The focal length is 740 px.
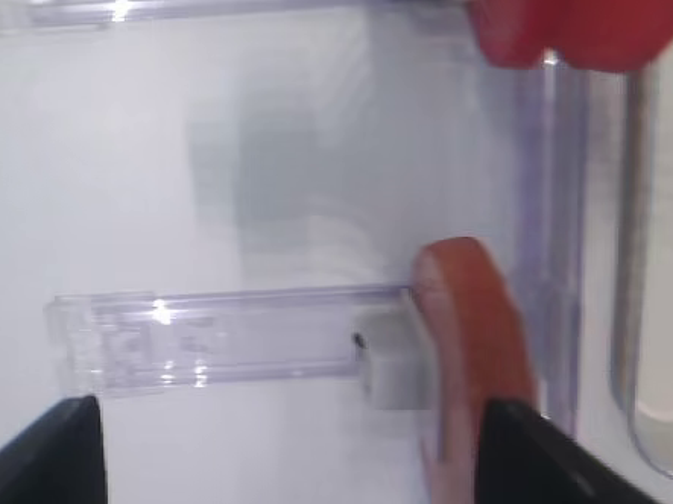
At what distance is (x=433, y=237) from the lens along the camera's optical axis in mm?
264

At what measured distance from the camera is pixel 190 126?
0.245 m

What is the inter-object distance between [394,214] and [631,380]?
0.111 meters

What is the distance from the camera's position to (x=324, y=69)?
243 millimetres

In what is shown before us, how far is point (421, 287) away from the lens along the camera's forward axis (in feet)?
0.710

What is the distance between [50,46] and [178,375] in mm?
123

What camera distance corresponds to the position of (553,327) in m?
0.277

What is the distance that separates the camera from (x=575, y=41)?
19.0cm

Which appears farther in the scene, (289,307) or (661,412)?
(661,412)

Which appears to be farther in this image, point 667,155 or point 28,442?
point 667,155

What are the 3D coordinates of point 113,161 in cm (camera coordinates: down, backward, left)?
(-3.1, -24.7, 7.5)

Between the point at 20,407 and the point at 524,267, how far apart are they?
0.192 metres

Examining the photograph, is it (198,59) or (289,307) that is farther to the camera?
(289,307)

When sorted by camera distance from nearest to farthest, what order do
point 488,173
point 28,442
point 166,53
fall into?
point 28,442 → point 166,53 → point 488,173

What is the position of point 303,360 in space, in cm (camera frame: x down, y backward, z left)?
(4.0, -27.3, 1.2)

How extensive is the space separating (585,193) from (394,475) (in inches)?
5.01

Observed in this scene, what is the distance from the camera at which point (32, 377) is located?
26.8 cm

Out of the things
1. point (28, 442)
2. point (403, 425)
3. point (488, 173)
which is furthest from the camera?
point (403, 425)

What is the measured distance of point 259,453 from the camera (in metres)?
0.284

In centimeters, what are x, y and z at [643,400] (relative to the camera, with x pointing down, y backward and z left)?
(5.6, -29.0, -11.5)

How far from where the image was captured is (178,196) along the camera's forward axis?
0.828 feet

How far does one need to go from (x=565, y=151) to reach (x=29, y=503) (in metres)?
0.215

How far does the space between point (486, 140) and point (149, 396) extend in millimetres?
152
